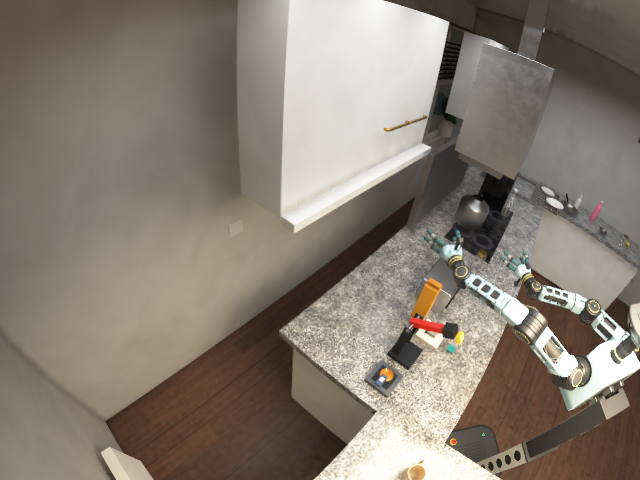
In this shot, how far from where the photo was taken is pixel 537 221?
2.415 meters

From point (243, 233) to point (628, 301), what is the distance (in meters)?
5.041

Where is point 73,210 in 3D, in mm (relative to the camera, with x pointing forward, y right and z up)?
(989, -1001, 120)

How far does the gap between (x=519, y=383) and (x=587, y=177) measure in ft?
8.689

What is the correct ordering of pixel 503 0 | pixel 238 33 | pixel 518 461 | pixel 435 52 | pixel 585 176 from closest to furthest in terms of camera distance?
pixel 238 33 → pixel 518 461 → pixel 435 52 → pixel 503 0 → pixel 585 176

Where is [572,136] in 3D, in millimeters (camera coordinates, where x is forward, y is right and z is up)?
(2754, 3045, 1248)

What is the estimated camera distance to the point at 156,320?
65.44 inches

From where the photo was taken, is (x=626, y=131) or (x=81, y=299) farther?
(x=626, y=131)

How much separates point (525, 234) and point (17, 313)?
3378mm

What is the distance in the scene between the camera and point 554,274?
299.8 cm

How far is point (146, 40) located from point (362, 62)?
32.21 inches

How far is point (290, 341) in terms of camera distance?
4.607ft

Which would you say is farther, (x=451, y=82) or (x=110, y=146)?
(x=451, y=82)

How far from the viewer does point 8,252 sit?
2.612 feet

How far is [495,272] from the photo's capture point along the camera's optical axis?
1860 millimetres

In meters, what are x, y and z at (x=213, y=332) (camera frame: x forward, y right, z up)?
(2.183, -0.800, -0.695)

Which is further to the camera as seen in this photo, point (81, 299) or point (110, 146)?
point (81, 299)

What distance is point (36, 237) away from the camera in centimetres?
88.8

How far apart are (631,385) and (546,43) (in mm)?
4032

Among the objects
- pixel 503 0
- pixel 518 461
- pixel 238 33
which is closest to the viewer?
pixel 238 33

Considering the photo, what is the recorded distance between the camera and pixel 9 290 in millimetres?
842

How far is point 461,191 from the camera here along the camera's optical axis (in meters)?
2.623

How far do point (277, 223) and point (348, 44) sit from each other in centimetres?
140.9
